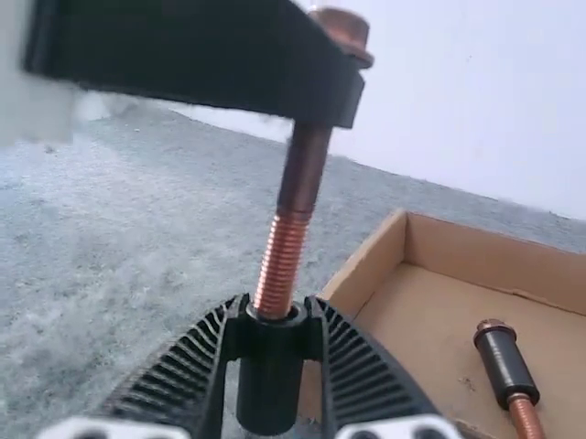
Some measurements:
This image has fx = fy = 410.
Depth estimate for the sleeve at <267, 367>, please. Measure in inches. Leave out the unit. 4.3
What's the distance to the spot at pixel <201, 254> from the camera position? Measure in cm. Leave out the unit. 28.2
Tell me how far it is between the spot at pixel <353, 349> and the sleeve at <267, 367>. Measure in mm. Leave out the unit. 28
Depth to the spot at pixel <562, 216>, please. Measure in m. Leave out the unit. 0.373
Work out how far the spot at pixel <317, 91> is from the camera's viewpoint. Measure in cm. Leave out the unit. 7.1
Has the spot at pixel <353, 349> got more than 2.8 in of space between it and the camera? yes
